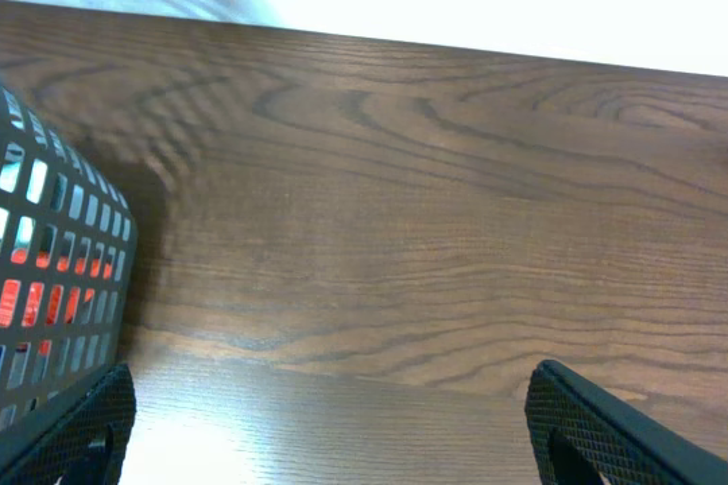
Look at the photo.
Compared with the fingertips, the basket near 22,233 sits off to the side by 174 mm left.
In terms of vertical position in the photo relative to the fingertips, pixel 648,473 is further down.
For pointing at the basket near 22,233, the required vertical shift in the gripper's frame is down.
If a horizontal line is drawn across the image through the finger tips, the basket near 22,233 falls above it.
